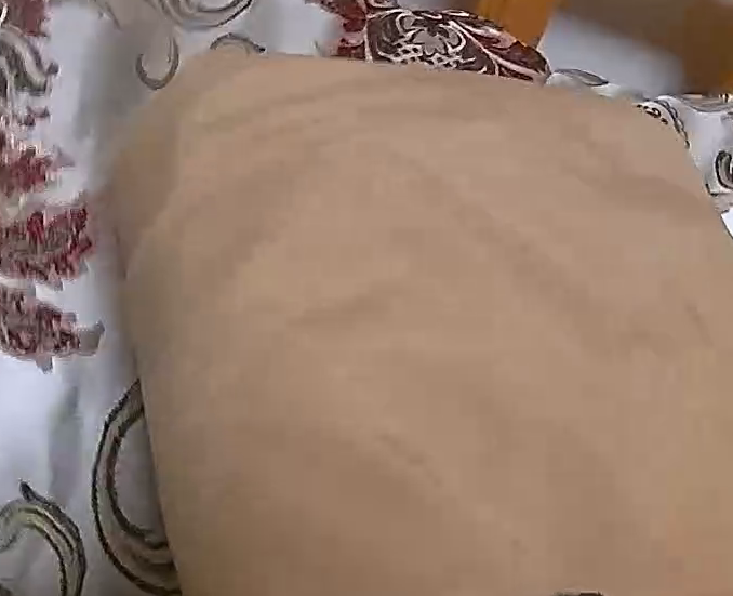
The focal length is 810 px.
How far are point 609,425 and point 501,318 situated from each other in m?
0.034

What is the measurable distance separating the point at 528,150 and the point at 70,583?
17.1 centimetres

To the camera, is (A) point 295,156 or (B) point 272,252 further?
(A) point 295,156

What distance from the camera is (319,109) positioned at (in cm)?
21.2

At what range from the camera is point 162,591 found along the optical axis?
0.657 feet

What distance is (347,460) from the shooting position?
0.475 feet

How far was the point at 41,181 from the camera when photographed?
0.858ft

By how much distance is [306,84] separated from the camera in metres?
0.220

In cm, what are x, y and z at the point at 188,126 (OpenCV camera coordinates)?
(-4.7, -4.7, 20.9)

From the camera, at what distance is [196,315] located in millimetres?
169

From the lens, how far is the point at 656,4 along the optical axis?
1.576 ft

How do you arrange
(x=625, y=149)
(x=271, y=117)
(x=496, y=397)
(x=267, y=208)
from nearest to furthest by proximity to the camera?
(x=496, y=397), (x=267, y=208), (x=271, y=117), (x=625, y=149)

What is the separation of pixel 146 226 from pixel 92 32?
0.143 m

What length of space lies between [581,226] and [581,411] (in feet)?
0.196

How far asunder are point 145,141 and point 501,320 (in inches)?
4.38

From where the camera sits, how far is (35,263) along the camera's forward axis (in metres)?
0.248

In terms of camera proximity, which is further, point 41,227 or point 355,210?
point 41,227

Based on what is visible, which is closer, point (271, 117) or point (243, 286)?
point (243, 286)

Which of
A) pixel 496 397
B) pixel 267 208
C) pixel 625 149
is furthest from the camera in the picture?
pixel 625 149

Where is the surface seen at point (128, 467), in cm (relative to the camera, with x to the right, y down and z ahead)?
(-6.9, 4.7, 22.1)

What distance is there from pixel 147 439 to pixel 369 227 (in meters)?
0.098

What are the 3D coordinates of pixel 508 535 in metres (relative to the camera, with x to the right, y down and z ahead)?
(0.026, 0.044, 0.143)

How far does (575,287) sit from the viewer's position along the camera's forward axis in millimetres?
193
